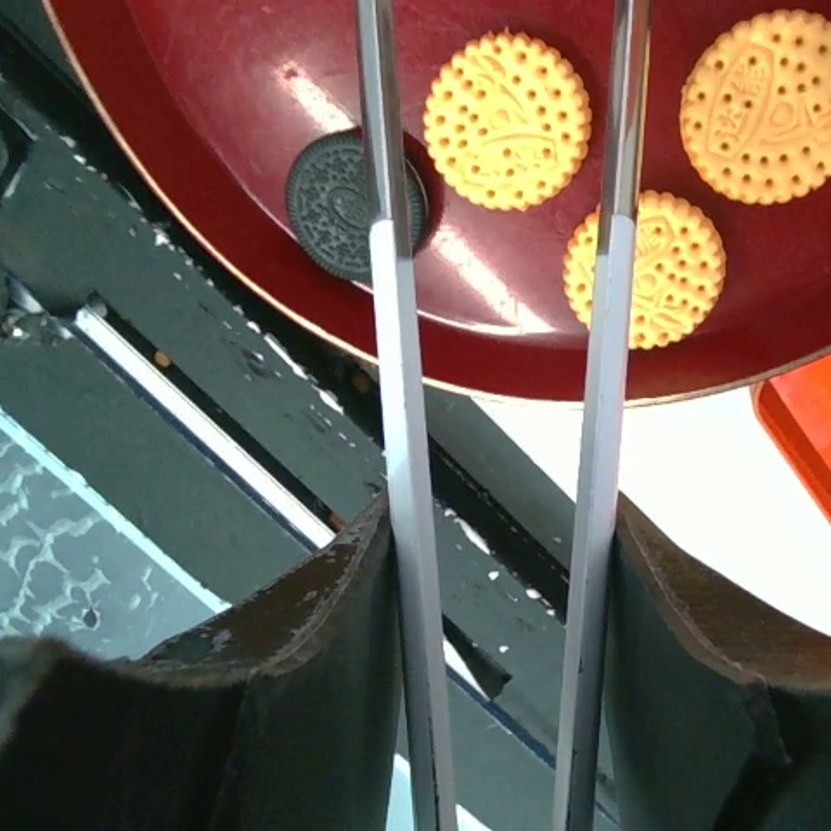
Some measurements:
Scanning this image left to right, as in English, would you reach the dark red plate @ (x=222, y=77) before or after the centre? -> before
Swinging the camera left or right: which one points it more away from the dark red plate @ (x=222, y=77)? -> right
